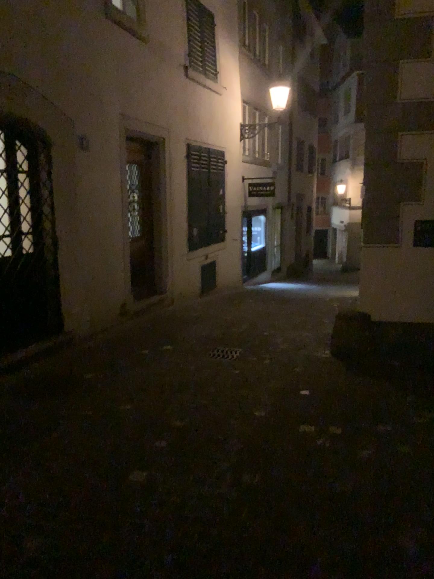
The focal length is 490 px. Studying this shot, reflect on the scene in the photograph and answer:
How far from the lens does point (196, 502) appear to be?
2611 mm

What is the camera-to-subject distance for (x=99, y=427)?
11.6ft

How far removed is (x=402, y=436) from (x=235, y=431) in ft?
3.73

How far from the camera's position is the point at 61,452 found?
10.4 feet

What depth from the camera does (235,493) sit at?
2.68 metres

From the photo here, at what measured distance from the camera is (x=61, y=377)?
4578mm

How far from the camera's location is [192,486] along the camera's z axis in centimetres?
278

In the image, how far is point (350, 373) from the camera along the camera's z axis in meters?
4.59

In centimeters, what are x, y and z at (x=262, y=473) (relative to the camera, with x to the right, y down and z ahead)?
(27, 113, 289)

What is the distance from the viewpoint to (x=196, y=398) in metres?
4.12

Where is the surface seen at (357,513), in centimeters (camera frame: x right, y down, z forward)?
(71, 116, 245)

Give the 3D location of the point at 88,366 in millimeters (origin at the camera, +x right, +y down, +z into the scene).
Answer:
(-1298, 844, 4922)

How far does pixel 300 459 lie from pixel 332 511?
0.55 metres

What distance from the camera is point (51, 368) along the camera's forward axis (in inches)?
190

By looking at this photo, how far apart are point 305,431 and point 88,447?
4.89ft
